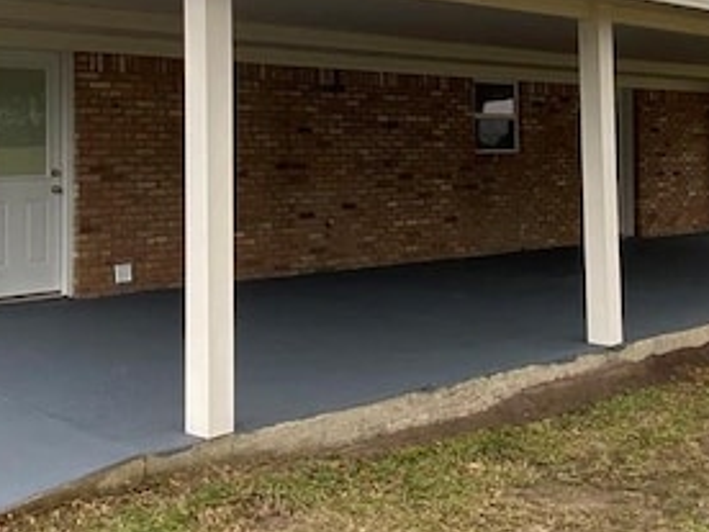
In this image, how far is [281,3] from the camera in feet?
23.6

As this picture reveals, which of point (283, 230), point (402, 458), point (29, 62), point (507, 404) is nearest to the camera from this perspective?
point (402, 458)

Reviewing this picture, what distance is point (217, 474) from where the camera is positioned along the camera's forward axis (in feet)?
14.3

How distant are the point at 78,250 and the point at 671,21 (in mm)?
4753

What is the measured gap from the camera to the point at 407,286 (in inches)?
348

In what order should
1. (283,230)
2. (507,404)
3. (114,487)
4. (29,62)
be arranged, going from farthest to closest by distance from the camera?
(283,230) → (29,62) → (507,404) → (114,487)

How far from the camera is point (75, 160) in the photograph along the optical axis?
7.69 metres

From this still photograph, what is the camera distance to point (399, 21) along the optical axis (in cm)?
822

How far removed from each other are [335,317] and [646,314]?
2335 millimetres

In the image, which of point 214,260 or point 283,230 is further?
point 283,230

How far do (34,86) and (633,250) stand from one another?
7.18m

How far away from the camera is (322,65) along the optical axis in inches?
363

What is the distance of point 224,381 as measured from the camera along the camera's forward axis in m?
4.47

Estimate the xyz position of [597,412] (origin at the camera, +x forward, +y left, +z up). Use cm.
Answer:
(579, -136, -80)

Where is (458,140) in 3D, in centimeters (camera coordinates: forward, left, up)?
(1066, -111, 135)

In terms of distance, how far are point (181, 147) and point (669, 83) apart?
24.1 ft

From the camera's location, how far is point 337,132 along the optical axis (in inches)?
373

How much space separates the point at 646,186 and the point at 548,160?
212 centimetres

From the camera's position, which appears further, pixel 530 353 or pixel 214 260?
pixel 530 353

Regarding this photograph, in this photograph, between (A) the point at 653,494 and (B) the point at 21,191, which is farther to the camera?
(B) the point at 21,191

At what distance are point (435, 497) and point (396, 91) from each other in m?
6.25

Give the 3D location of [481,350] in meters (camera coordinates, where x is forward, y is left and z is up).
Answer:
(6.34, -0.78, -0.51)

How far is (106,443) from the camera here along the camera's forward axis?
4360 mm
